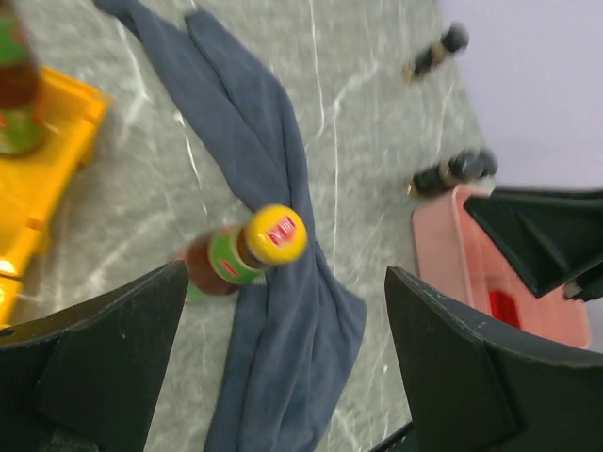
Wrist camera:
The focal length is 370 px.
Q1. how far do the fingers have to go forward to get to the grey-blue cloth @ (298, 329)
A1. 8.3 cm

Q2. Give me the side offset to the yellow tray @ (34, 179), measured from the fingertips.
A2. left by 22.0 cm

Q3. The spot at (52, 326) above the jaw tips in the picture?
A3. no

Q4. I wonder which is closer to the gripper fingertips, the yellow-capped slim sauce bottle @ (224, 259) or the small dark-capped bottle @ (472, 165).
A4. the yellow-capped slim sauce bottle

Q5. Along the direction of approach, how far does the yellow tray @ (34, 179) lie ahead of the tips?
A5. 14.3 cm

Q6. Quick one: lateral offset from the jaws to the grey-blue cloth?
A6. right by 0.3 cm

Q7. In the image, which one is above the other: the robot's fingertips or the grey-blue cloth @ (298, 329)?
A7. the robot's fingertips

